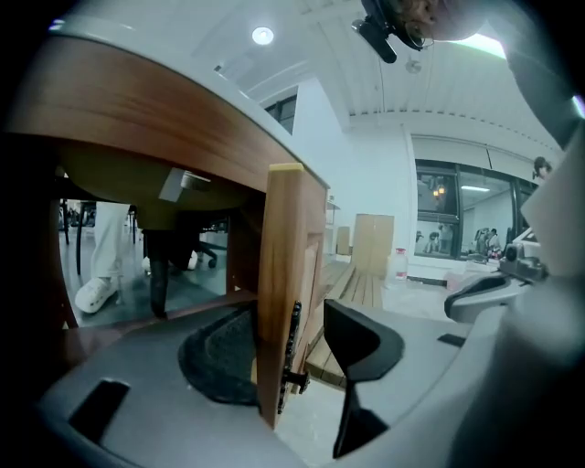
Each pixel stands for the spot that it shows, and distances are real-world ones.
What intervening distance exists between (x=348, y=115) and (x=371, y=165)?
1.067 metres

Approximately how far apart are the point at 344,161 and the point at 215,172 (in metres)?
2.758

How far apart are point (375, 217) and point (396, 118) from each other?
1980mm

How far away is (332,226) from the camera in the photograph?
7.034 ft

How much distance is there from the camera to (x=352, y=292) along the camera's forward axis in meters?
1.211

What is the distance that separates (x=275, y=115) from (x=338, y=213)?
3870mm

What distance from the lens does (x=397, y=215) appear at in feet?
6.233

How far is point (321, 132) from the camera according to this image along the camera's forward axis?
8.358 feet

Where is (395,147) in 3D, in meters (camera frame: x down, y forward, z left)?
(-1.459, 1.871, -1.771)

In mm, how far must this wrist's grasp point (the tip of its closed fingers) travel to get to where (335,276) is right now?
1365

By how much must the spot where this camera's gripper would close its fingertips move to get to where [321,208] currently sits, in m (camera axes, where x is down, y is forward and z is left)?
(-0.103, 0.194, -0.053)

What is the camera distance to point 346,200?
2.322 m

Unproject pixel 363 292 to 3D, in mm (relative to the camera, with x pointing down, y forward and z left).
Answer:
(619, 1213, -685)

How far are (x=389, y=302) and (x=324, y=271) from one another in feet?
2.462

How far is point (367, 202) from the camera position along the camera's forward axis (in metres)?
2.142

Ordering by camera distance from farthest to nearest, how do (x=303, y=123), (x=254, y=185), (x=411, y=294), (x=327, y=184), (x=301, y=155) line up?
(x=303, y=123), (x=411, y=294), (x=327, y=184), (x=301, y=155), (x=254, y=185)

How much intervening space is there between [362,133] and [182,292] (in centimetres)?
323.6

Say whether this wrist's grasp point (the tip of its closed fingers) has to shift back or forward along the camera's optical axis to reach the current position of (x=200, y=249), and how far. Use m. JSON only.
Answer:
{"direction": "forward", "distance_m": 0.898}

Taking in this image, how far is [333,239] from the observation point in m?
2.290

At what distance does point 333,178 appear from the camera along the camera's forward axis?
2449 mm

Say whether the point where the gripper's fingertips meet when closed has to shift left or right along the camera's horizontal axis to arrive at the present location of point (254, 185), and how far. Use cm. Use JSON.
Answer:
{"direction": "left", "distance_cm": 5.0}

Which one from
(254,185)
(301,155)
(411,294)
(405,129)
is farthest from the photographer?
(405,129)

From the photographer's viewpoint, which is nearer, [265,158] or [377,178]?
[265,158]

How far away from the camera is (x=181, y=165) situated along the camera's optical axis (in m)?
0.076

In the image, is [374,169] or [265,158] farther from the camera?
[374,169]

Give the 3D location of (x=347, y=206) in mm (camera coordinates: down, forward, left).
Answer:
(-434, 2314, -944)

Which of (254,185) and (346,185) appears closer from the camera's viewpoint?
(254,185)
